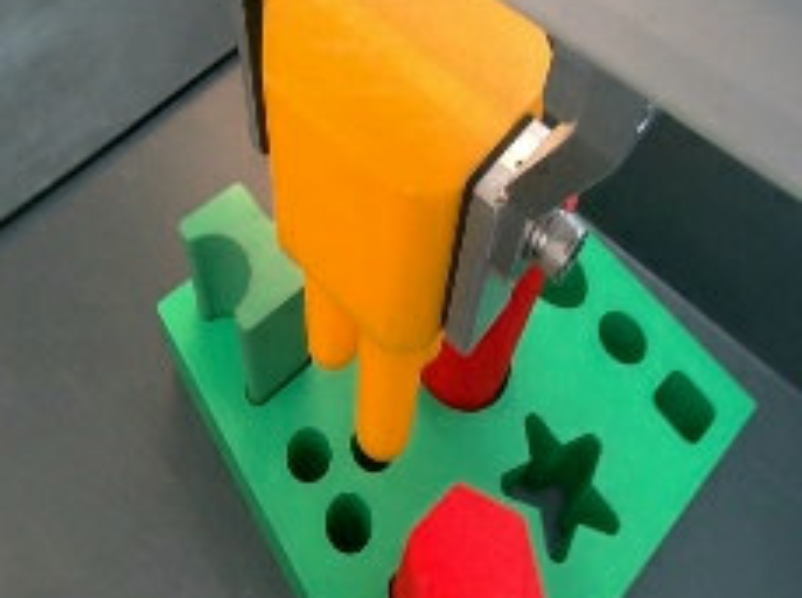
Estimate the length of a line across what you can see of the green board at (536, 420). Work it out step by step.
Real size ≈ 23.8 cm
Edges: (279, 555), (692, 339)
Size in the image = √((692 − 279)² + (555 − 339)²) = 466 px
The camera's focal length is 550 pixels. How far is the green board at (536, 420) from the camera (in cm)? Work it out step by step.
Depth = focal length × real size / size in the image = 550 × 23.8 / 466 = 28.1 cm
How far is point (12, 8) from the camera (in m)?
0.378
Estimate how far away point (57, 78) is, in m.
0.392
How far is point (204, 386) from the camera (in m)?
0.278
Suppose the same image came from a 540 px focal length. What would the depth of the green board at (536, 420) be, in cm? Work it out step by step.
Depth = focal length × real size / size in the image = 540 × 23.8 / 466 = 27.6 cm
